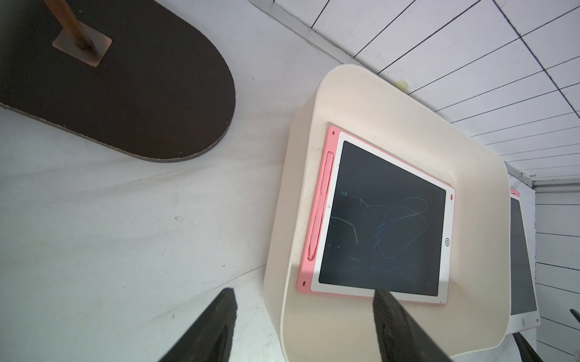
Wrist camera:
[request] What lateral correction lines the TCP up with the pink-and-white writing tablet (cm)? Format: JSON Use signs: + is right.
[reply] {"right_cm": 11.2}
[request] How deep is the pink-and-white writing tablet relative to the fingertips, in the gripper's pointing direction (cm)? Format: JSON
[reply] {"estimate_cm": 15.5}
